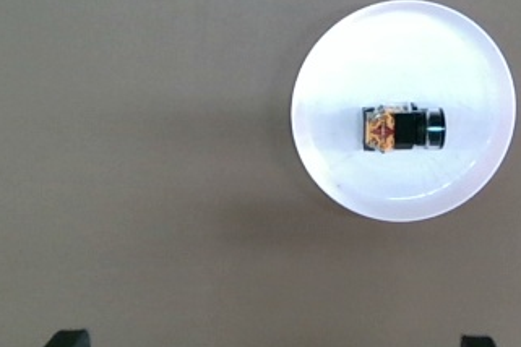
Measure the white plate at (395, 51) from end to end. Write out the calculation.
True size ~ 18.6 cm
Edges: (323, 190), (483, 31)
Apparent size = sqrt((483 - 323)**2 + (190 - 31)**2) = 226 px
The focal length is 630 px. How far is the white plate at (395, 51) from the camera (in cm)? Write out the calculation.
Distance from the camera = focal length * true size / apparent size = 630 * 18.6 / 226 = 51.8 cm
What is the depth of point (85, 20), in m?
0.511
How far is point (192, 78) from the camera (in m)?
0.523
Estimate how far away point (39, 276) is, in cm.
54.7
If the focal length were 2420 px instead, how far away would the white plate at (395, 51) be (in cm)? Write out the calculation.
Distance from the camera = focal length * true size / apparent size = 2420 * 18.6 / 226 = 199.2 cm
